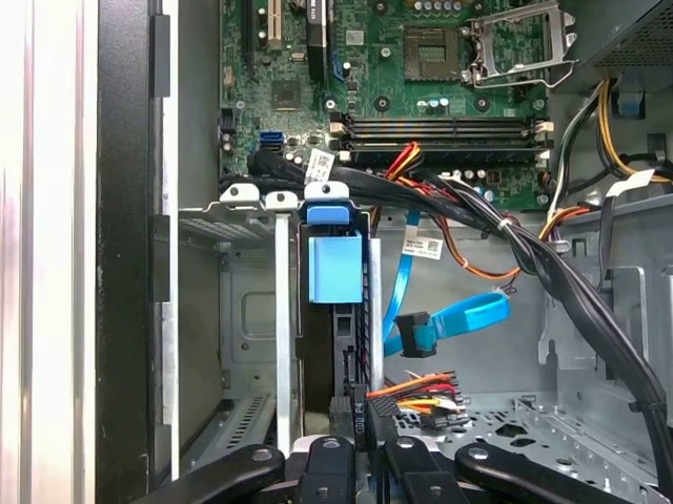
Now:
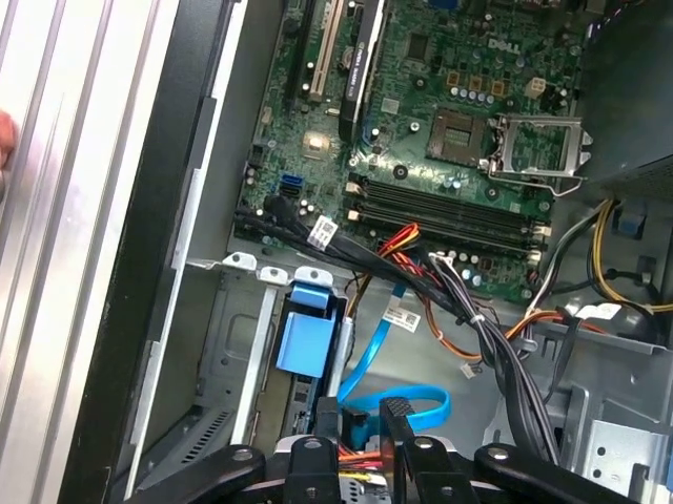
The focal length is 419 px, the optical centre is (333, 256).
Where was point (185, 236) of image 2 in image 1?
[171, 179]
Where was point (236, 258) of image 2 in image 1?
[234, 191]
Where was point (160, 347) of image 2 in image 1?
[171, 307]
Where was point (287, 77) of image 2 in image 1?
[240, 31]
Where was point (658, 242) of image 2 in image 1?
[663, 115]
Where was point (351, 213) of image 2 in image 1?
[342, 154]
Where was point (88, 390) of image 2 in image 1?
[101, 372]
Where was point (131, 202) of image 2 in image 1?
[99, 148]
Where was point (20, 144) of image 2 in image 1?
out of view
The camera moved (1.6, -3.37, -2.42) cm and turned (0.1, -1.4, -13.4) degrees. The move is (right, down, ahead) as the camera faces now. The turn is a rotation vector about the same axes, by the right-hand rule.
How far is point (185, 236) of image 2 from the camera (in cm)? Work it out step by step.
In image 1: (171, 179)
Lens distortion: small
With the camera's turn undone = (171, 179) rotated by (-0.1, 1.4, 13.4) degrees = (205, 146)
Disparity in y = 146 - 236 = -90 px
Pixels from centre = 146 - 256 = -110 px
Depth = (focal length * move down - pixels from centre * move ahead) / disparity = (419 * (-3.37) - (-110) * (-2.42)) / (-90) = (-1412.03 - 266.2) / (-90) = -1678.23 / (-90) = 18.6 cm
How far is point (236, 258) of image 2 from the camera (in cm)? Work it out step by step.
In image 1: (234, 191)
Lens distortion: small
With the camera's turn undone = (234, 191) rotated by (-0.1, 1.4, 13.4) degrees = (262, 172)
Disparity in y = 172 - 258 = -86 px
Pixels from centre = 172 - 256 = -84 px
Depth = (focal length * move down - pixels from centre * move ahead) / disparity = (419 * (-3.37) - (-84) * (-2.42)) / (-86) = (-1412.03 - 203.28) / (-86) = -1615.31 / (-86) = 18.8 cm
